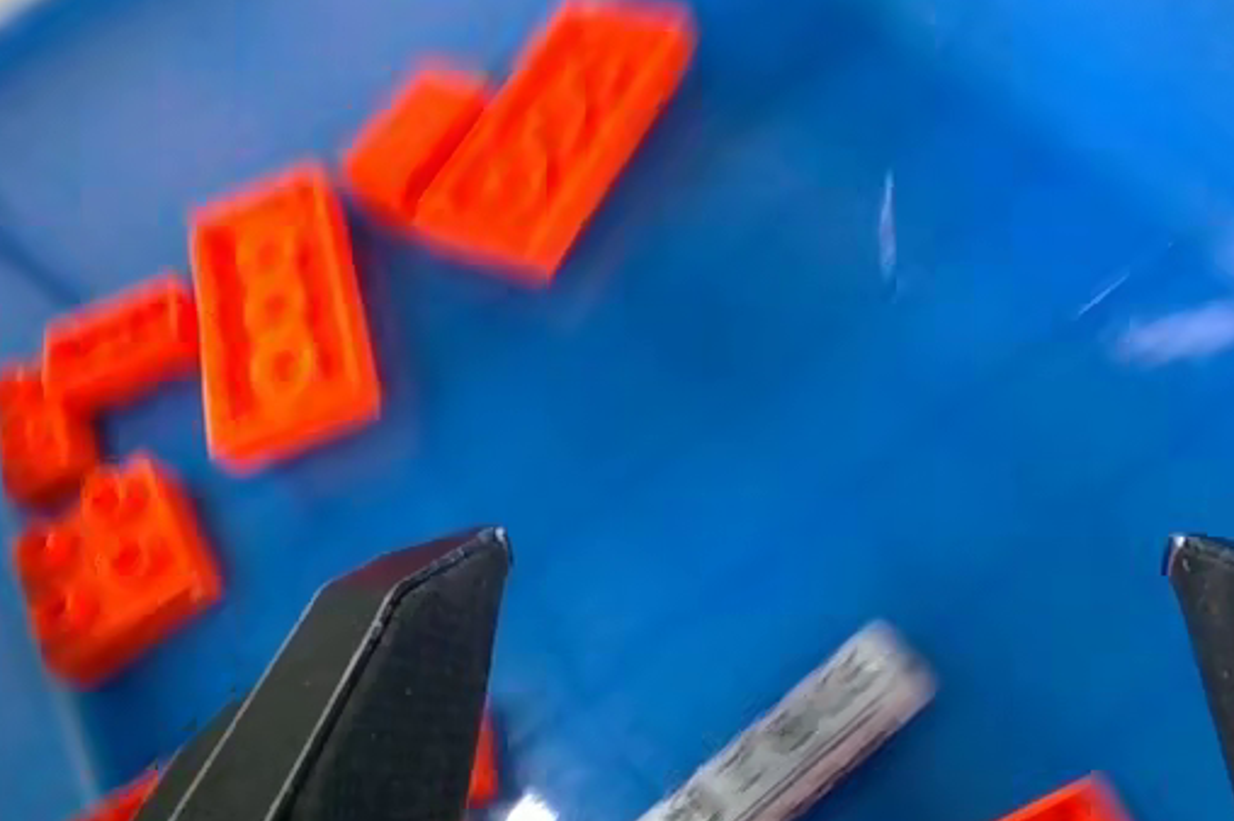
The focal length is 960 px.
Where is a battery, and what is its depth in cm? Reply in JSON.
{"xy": [768, 776], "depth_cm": 13.1}
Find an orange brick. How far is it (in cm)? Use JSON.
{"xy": [290, 377], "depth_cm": 17.9}
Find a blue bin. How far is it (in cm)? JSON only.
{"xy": [1033, 244], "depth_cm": 16.8}
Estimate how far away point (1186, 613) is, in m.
0.10
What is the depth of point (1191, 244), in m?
0.16
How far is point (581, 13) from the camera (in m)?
0.20
